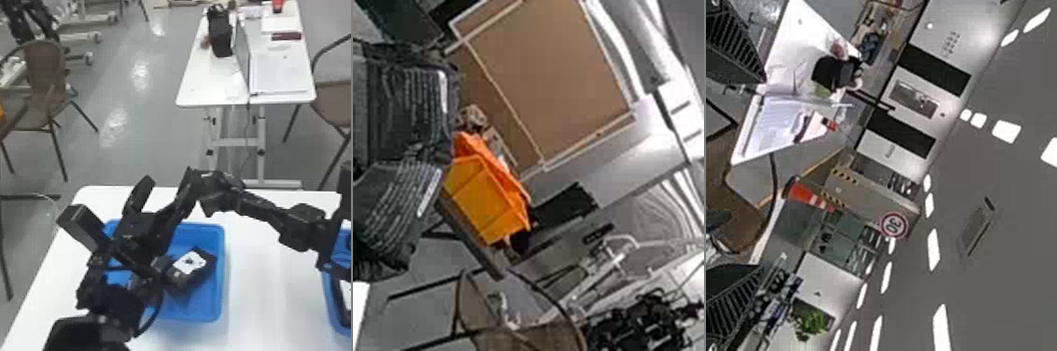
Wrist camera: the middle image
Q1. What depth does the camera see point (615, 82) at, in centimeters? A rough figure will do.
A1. That's 388 centimeters.

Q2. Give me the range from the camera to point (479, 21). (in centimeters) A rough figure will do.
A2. Looks like 345 centimeters.

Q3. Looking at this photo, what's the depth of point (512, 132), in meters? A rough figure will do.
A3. About 3.82 meters from the camera.

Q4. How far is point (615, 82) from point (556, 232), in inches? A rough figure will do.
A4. Approximately 83 inches.

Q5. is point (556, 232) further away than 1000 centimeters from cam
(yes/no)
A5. no

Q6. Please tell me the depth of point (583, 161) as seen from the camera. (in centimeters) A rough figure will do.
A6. About 567 centimeters.

